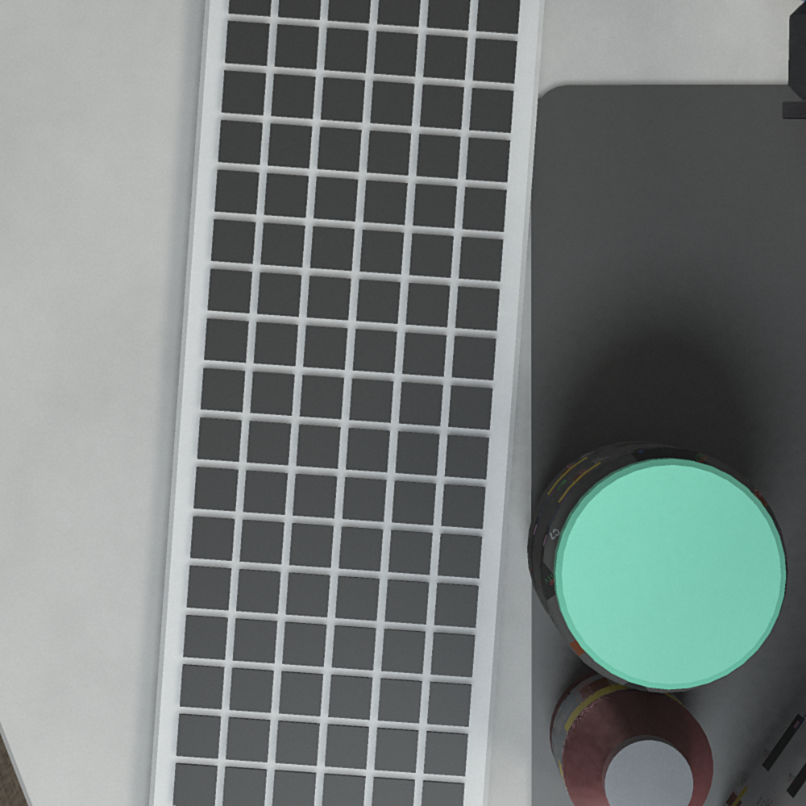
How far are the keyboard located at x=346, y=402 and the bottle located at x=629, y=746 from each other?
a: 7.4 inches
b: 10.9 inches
a

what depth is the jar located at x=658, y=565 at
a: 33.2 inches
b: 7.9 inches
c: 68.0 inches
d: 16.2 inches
a

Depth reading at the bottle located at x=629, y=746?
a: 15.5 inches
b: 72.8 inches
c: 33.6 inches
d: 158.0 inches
c

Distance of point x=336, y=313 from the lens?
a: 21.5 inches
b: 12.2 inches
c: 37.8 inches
c

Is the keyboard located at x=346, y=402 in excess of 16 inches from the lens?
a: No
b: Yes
b

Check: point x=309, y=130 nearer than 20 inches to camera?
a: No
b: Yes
a

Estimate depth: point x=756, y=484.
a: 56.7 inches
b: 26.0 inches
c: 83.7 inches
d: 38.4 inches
d

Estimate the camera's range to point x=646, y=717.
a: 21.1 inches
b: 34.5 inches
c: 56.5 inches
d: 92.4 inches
b

